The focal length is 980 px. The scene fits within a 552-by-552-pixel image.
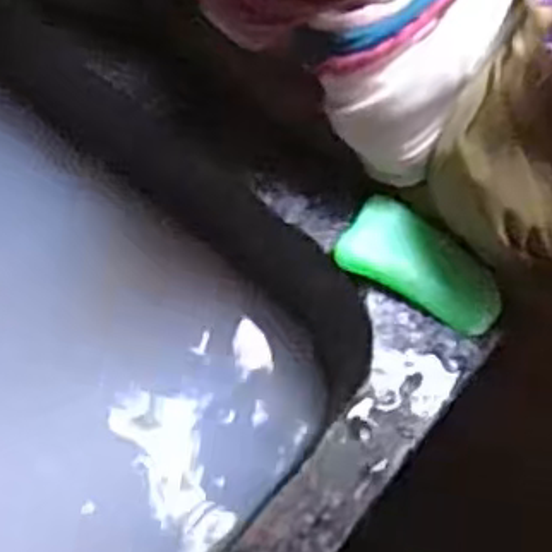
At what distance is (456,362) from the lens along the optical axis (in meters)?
0.52

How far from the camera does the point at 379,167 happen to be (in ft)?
1.72

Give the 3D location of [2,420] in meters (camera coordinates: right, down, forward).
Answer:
(-0.190, 0.101, 0.676)

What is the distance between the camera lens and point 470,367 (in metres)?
0.52

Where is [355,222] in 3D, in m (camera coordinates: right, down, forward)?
(0.043, -0.030, 0.538)

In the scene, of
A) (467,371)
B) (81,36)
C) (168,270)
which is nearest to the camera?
(467,371)

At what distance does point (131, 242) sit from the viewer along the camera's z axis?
68.3 cm

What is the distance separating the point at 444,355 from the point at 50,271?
287mm

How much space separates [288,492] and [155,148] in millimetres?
281

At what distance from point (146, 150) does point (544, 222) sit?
0.957ft

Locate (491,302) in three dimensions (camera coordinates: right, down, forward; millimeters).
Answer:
(113, 13, 526)

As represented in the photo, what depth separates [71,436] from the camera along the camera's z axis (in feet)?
2.28

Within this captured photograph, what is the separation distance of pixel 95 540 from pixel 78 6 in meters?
0.38

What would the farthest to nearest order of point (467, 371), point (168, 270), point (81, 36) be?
point (168, 270)
point (81, 36)
point (467, 371)

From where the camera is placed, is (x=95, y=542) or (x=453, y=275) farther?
(x=95, y=542)

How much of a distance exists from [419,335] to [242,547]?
14.5cm

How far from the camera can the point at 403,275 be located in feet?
1.74

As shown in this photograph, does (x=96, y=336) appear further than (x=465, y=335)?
Yes

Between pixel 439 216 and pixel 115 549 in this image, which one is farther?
pixel 115 549

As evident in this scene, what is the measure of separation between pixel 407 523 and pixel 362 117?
0.83 m

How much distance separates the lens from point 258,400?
2.269 ft

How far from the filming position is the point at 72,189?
65.7 cm

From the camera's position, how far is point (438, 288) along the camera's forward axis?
1.741ft
